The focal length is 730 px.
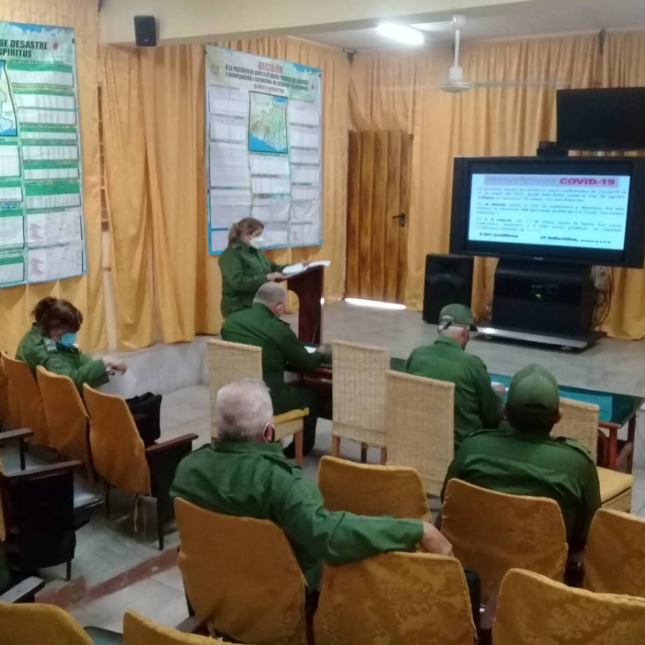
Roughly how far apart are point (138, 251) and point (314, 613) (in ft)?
13.8

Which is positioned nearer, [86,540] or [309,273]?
[86,540]

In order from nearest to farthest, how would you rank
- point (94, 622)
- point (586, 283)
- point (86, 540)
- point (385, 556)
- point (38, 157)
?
point (385, 556)
point (94, 622)
point (86, 540)
point (38, 157)
point (586, 283)

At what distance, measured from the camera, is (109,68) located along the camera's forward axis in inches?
211

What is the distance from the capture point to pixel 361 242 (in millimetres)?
8602

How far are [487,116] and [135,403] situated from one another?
534cm

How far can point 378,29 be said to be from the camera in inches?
272

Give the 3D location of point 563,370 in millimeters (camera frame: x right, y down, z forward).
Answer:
(1887, 377, 5719)

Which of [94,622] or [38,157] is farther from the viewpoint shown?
[38,157]

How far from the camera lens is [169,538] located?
11.1 feet

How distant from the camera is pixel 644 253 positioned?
6164 millimetres

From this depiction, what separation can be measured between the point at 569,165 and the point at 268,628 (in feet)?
17.8

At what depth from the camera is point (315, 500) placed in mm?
1943

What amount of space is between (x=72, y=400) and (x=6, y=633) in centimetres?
191

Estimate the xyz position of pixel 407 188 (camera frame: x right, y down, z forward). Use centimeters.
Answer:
(95, -152, 823)

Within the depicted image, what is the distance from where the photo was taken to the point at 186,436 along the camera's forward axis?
3301 mm

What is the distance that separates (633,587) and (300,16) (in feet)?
12.4

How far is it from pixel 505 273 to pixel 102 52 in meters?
3.89

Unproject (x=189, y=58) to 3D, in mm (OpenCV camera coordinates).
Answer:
(-1088, -2152, 5961)

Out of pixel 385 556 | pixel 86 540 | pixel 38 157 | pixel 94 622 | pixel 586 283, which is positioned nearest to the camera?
pixel 385 556

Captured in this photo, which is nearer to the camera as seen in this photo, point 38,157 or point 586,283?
point 38,157

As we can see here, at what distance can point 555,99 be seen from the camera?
705 centimetres

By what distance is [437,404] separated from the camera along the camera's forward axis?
334 cm
